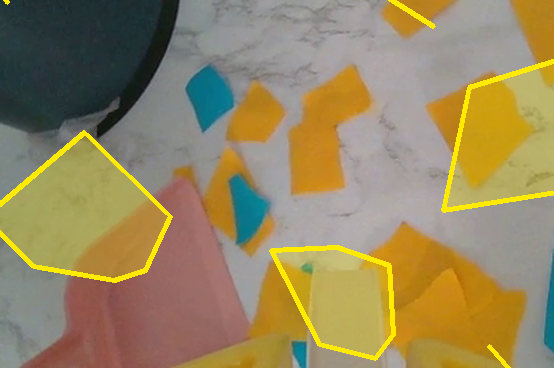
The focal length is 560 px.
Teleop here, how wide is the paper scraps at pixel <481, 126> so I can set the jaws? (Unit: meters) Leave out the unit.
0.044
